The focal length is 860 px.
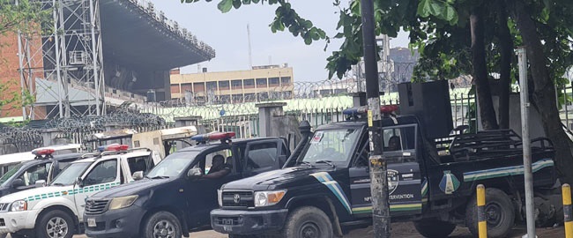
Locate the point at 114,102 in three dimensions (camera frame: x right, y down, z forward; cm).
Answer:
(-1152, -109, 5741)

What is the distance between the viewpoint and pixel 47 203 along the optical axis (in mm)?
17031

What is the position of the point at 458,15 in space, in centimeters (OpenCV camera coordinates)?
(252, -152, 1258)

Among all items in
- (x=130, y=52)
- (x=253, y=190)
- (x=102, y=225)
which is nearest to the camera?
(x=253, y=190)

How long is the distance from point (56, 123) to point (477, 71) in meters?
17.2

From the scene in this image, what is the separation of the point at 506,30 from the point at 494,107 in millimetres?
2549

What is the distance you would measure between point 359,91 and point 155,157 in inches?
196

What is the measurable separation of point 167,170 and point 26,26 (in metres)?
17.2

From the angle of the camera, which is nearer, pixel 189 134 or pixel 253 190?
pixel 253 190

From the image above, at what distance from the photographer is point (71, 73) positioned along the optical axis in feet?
177

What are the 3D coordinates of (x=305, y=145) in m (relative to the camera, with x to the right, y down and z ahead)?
(0.30, 0.43, 13.73)

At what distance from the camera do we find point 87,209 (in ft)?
51.1

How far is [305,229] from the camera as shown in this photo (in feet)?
40.4

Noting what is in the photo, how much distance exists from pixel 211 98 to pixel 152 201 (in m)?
16.1

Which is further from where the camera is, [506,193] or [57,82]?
[57,82]

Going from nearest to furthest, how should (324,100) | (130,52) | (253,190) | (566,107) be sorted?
(253,190) → (566,107) → (324,100) → (130,52)

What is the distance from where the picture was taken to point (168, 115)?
27.5 metres

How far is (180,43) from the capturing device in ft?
228

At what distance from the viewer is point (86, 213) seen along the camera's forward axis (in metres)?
15.5

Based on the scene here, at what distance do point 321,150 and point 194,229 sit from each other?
333cm

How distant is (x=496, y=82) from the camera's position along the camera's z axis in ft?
63.9

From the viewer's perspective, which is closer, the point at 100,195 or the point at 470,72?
the point at 100,195

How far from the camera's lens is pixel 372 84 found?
37.4ft
